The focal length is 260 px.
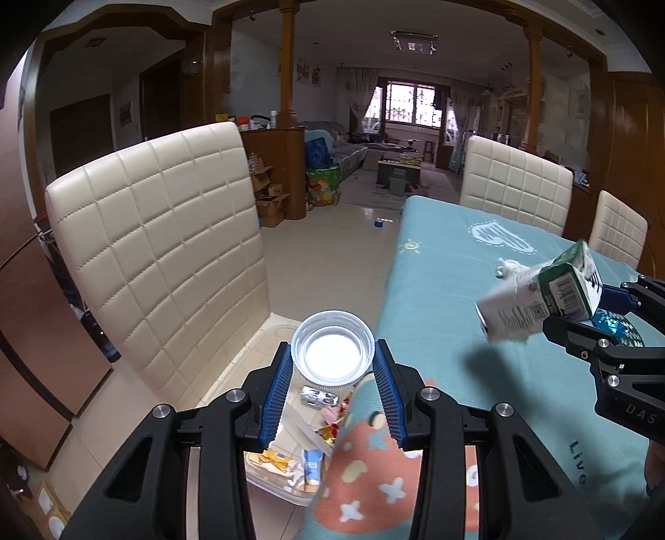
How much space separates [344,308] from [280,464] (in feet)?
3.469

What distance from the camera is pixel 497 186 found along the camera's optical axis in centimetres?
60.8

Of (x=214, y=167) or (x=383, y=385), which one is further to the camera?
(x=214, y=167)

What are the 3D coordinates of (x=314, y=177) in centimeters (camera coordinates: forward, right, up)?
(243.1, -19.1, 106.5)

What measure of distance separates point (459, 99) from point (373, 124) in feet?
6.779

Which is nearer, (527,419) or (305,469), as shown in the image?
(527,419)

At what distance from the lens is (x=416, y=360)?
0.714 ft

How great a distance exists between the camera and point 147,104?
75.57 inches

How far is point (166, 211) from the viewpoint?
0.330m

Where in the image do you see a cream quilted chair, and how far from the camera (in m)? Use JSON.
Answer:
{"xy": [162, 258], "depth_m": 0.337}

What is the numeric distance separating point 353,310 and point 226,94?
237.0 cm

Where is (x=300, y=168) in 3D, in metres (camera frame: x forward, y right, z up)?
(2.108, -0.290, 1.012)

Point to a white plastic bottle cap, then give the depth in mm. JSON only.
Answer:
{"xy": [333, 350], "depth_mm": 130}

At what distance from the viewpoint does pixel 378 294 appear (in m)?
1.486

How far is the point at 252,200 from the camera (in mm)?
495

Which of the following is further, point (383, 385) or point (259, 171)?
point (259, 171)

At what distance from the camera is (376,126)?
194.68 inches

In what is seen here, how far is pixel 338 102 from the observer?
477.6cm

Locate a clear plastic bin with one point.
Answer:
[274,486]

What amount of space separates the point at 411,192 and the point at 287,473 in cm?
321.3
